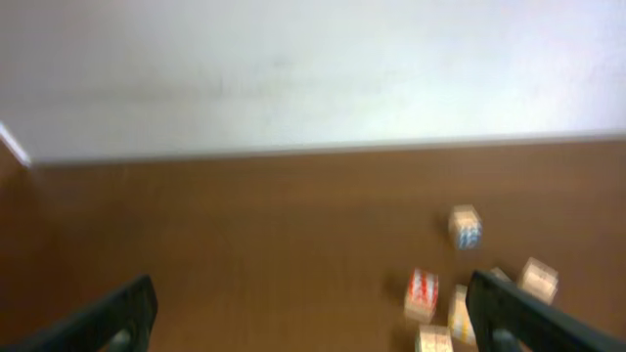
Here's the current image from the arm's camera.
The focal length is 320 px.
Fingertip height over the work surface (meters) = 0.284
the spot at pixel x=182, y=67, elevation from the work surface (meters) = 0.170
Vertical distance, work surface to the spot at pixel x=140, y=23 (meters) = 0.238
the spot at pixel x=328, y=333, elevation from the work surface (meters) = 0.000
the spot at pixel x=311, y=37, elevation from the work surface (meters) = 0.207
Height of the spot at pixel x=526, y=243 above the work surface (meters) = 0.000
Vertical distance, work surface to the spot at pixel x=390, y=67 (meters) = 0.155
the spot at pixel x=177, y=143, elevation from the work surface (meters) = 0.022
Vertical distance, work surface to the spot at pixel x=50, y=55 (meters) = 0.197
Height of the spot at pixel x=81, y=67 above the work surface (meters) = 0.177
